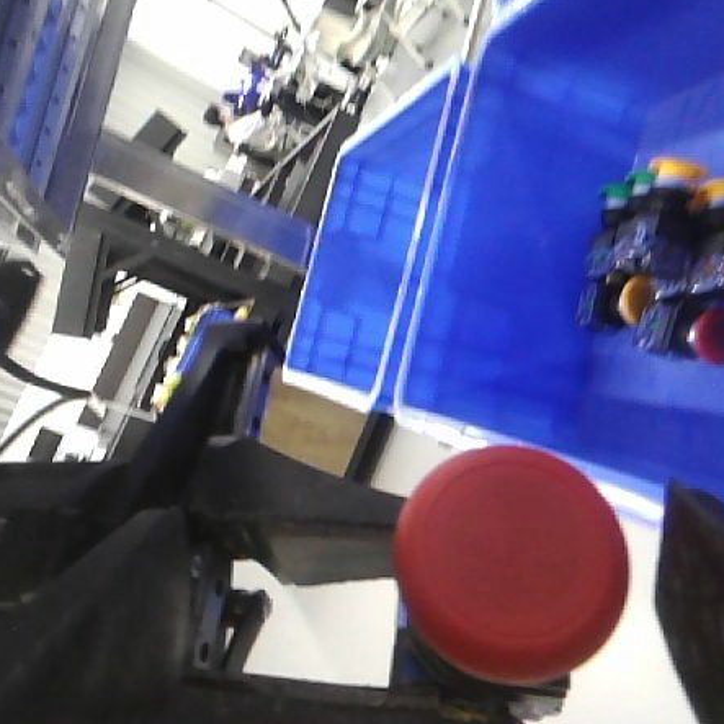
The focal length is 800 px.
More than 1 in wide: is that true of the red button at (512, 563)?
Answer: Yes.
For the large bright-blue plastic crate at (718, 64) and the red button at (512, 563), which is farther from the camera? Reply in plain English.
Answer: I'd go with the large bright-blue plastic crate.
